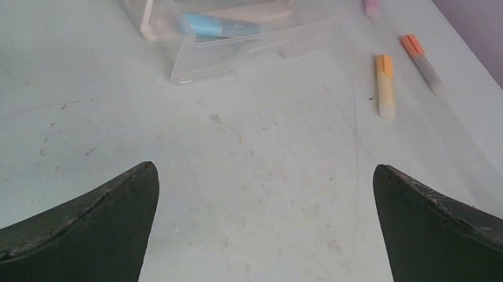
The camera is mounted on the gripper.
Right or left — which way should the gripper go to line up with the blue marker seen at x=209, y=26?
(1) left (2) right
1
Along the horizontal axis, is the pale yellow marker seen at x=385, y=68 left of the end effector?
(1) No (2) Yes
1
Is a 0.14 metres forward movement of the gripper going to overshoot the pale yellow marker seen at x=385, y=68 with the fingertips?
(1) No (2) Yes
1
